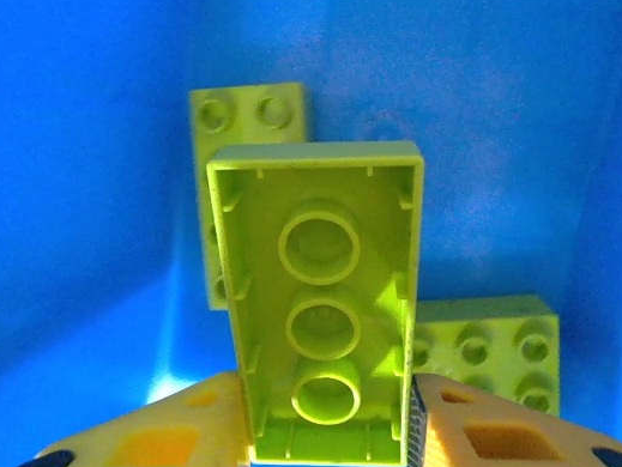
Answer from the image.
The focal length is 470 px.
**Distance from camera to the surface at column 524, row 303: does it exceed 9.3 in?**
No

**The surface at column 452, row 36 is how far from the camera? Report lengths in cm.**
13.3 cm

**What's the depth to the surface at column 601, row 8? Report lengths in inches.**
5.0 in

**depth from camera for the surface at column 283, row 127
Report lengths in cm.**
12.9 cm

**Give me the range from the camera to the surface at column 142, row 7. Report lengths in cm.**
11.8 cm

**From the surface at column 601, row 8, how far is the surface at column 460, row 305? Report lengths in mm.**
93 mm

